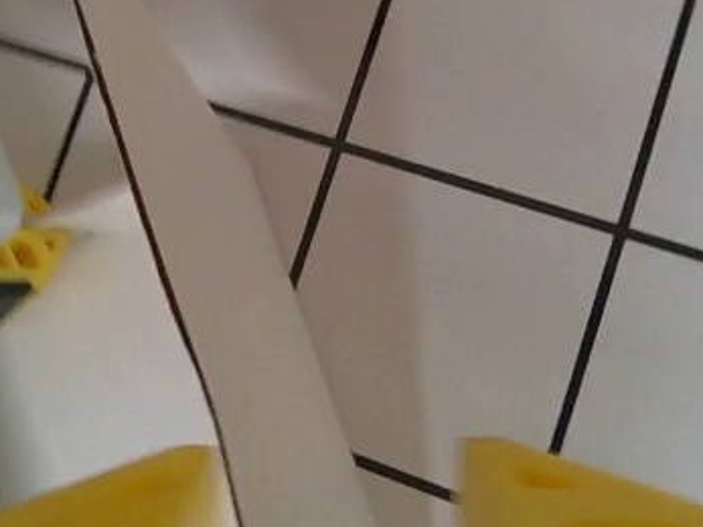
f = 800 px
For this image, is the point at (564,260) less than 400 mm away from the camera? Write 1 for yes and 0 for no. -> 1
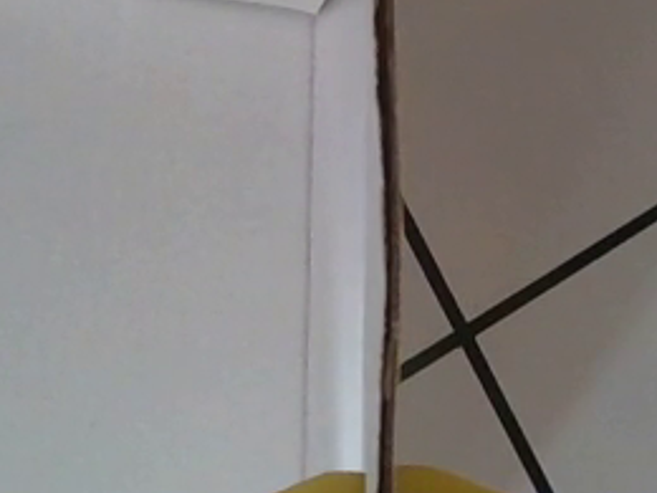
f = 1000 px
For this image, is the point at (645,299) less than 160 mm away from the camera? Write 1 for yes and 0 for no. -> 0
